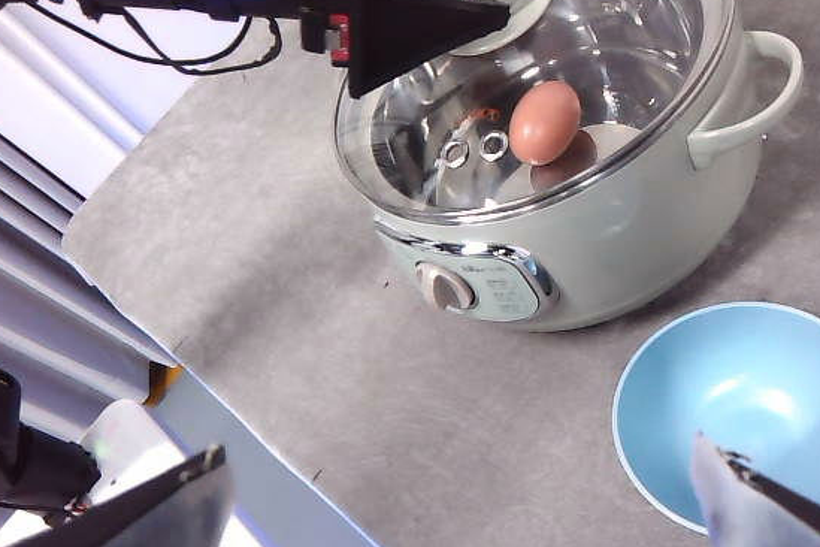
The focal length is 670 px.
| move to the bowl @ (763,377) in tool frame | right 0.158 m, down 0.080 m, forward 0.212 m |
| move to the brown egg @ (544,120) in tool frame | right 0.048 m, up 0.045 m, forward 0.327 m |
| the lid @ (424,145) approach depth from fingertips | 0.374 m |
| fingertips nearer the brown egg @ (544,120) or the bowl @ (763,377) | the bowl |
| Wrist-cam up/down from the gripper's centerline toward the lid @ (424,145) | up |
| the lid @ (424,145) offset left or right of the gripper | left 0.030 m |
